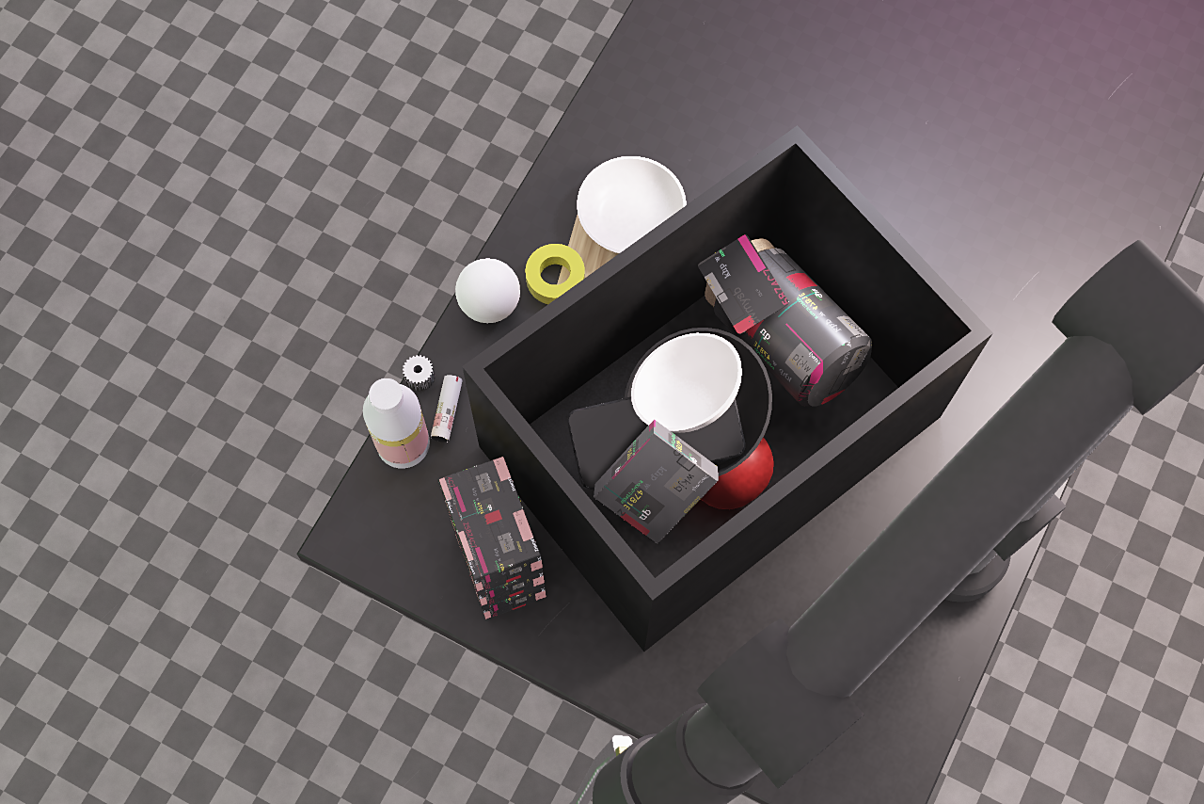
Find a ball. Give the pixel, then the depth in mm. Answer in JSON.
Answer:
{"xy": [487, 290], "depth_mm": 1554}

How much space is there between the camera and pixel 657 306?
154.3 centimetres

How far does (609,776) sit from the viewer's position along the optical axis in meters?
1.059

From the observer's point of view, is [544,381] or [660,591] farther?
[544,381]

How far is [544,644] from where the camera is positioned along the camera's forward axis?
1.497 meters

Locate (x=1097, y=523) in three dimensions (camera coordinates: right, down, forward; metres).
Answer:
(0.761, 0.187, 2.427)

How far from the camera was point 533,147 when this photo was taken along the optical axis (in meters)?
2.643

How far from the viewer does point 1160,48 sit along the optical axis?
172.4 centimetres

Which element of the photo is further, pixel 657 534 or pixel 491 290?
pixel 491 290

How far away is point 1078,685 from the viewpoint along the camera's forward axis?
2342 mm

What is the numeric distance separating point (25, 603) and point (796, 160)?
148.8 cm

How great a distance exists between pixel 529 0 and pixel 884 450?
150.0 cm

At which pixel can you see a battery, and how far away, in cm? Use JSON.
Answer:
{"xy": [446, 409], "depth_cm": 155.8}

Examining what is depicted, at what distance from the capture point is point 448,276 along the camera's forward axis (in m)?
2.562

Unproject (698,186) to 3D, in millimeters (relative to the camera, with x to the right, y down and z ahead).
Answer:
(101, -226, 1663)

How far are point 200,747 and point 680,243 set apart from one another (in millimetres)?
1264

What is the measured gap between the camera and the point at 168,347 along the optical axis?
8.256 feet

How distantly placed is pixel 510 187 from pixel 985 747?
1.158 m

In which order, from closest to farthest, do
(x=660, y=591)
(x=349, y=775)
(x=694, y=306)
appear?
(x=660, y=591)
(x=694, y=306)
(x=349, y=775)
